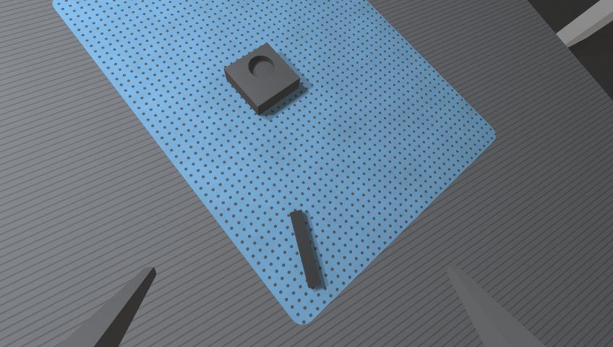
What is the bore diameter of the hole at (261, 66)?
3.8 cm
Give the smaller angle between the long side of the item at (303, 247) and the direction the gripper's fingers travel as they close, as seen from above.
75 degrees
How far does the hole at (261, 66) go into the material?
1.0 cm
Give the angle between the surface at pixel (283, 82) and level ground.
0 degrees
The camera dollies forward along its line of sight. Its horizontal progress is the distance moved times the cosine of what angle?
72 degrees
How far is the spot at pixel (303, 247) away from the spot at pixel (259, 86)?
23.3 cm
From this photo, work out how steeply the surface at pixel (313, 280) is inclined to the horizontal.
0 degrees
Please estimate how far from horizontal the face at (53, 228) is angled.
0 degrees
